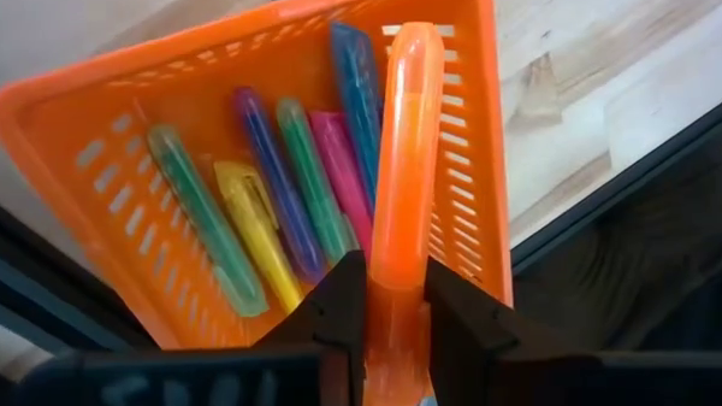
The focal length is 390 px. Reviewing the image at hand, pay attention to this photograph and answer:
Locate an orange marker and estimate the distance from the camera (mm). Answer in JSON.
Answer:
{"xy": [401, 163], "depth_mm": 78}

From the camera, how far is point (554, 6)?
0.163 m

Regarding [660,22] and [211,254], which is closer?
[211,254]

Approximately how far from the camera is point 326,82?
0.143 metres

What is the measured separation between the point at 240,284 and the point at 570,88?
6.85 inches

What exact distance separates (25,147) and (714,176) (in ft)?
1.147

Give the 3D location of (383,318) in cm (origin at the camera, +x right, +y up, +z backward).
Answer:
(0.5, -2.5, -8.3)

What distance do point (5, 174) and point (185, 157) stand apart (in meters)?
0.055

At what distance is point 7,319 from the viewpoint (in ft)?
0.412

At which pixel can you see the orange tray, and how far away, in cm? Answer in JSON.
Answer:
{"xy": [80, 115], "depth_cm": 9.4}

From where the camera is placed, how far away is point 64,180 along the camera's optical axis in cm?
8.4

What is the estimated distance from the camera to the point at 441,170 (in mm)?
138

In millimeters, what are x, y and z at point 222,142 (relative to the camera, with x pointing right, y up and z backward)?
(-50, 22, -139)

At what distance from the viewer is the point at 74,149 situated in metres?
0.090

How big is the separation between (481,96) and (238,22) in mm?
64

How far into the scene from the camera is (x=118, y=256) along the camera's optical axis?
0.099 meters

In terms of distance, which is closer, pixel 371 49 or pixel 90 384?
pixel 90 384

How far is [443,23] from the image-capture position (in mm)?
107

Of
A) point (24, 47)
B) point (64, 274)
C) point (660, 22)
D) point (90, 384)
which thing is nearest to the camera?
point (90, 384)
